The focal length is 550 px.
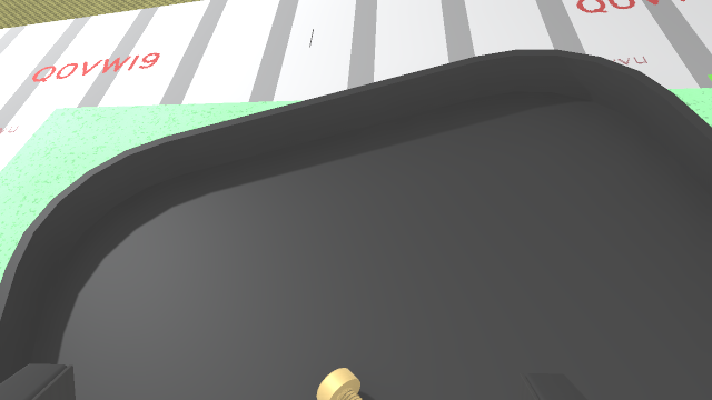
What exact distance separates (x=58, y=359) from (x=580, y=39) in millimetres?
252

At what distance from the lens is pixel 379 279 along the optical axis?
0.588 feet

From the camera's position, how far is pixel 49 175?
25.4 cm

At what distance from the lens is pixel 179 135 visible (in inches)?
8.79

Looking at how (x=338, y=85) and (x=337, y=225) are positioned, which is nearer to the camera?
(x=337, y=225)

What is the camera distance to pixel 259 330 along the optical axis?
17.3 cm

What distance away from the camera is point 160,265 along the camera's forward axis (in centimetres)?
19.9

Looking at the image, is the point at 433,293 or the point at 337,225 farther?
the point at 337,225

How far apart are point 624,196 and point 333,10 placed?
20.3 cm

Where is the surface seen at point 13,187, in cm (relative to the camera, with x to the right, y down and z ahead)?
(-15.6, -0.6, 25.2)

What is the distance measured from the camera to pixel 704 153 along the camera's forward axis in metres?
0.178

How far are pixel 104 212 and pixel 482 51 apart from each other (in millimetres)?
185

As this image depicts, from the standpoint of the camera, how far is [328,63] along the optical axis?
283 mm

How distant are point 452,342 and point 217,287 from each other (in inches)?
3.18

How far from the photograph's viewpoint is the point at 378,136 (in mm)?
230

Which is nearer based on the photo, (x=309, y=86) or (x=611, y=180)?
(x=611, y=180)

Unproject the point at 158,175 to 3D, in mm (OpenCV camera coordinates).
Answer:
(-82, -10, 230)
